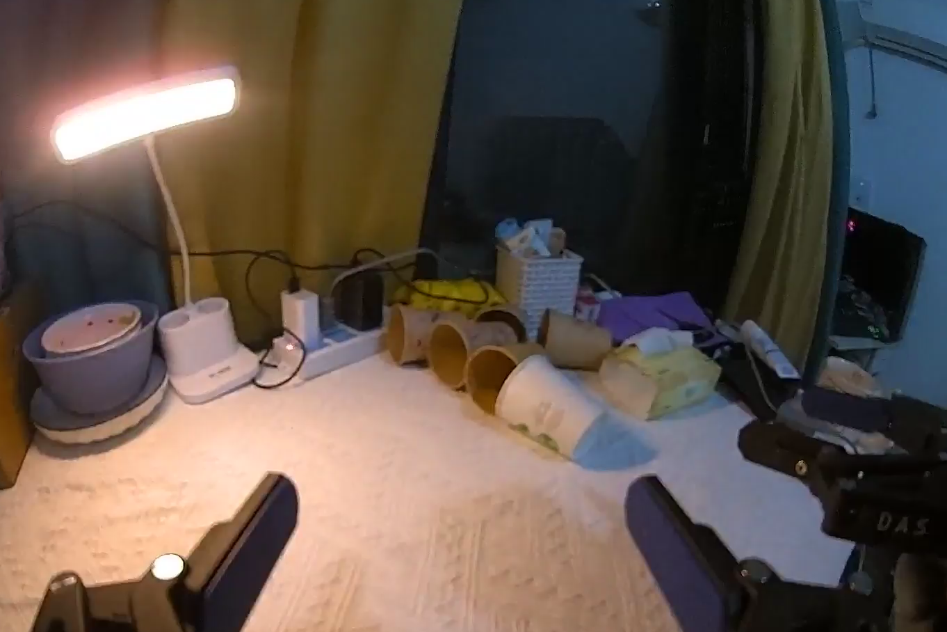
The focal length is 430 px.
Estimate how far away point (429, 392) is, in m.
0.464
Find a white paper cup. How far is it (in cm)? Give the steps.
Location: (540, 402)
Edges: (528, 435), (572, 382)
Apparent size = sqrt((572 - 528)^2 + (435 - 382)^2) = 69 px
Physical size: about 6.1 cm
Depth = focal length * physical size / apparent size = 430 * 6.1 / 69 = 38.0 cm
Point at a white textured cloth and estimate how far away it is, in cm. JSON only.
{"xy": [459, 619], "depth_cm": 22.6}
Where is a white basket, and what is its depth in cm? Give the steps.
Location: (537, 283)
Edges: (500, 291), (576, 295)
Apparent size = sqrt((576 - 500)^2 + (295 - 291)^2) = 76 px
Physical size: about 11.1 cm
Depth = focal length * physical size / apparent size = 430 * 11.1 / 76 = 62.8 cm
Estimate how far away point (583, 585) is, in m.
0.252
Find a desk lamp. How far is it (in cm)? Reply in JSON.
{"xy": [208, 362], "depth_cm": 42.7}
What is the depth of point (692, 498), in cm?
32.7
